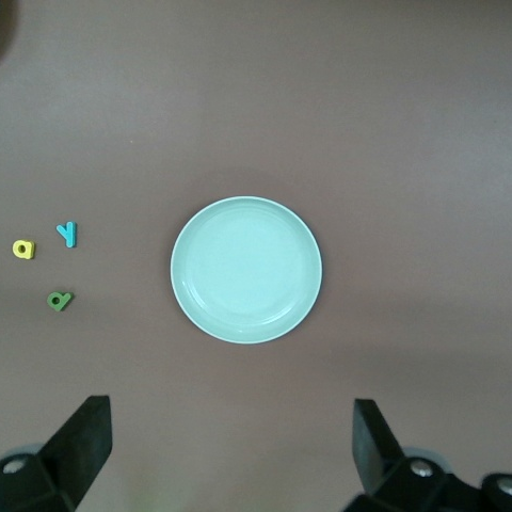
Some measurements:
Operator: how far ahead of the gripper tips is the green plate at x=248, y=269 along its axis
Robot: about 40.0 cm
